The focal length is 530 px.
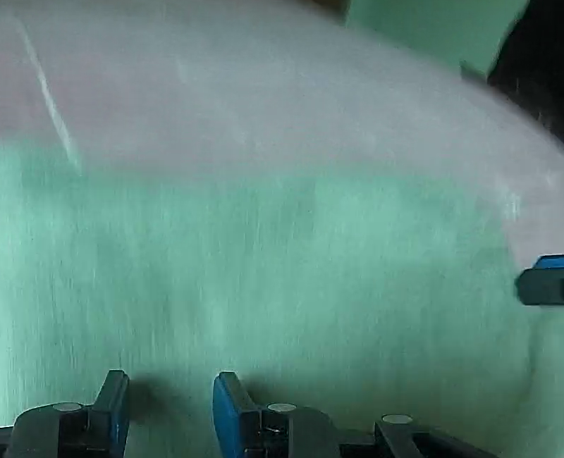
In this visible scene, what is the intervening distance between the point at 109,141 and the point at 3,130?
78mm

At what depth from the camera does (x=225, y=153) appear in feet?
1.29

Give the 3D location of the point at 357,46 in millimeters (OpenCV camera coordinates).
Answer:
(139, -310, 868)

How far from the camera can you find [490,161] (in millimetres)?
566

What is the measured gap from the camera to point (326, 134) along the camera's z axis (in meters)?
0.48

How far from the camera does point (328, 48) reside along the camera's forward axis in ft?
2.58

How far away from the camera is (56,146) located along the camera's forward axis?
0.34 meters

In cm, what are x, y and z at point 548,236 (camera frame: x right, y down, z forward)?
(25.1, 0.4, 45.1)

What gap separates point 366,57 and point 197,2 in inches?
12.12

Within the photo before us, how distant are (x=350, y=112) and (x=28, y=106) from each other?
12.71 inches

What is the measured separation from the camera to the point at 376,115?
56.7 cm

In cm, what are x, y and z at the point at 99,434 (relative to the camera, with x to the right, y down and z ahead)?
(-3.6, 4.2, 9.7)

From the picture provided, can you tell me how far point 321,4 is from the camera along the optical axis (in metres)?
2.67

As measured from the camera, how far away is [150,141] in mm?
377

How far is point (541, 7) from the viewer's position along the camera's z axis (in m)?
1.86
